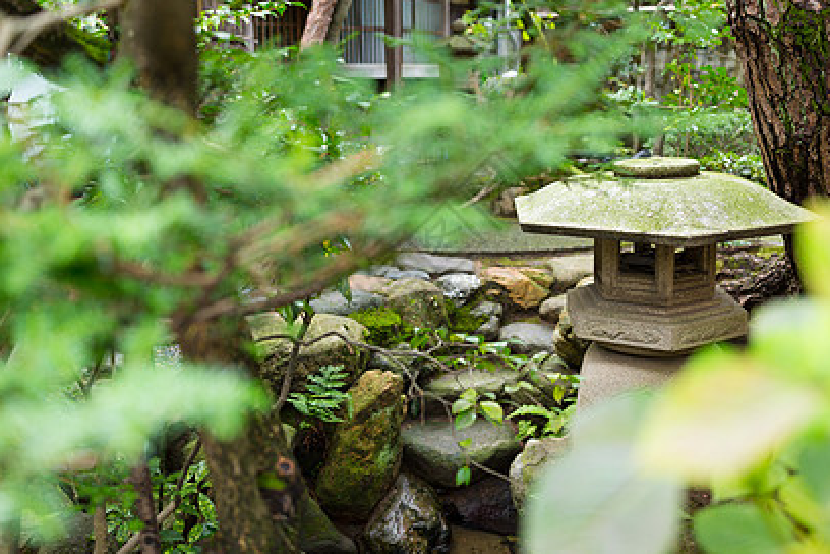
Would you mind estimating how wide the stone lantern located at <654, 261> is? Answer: 503 mm
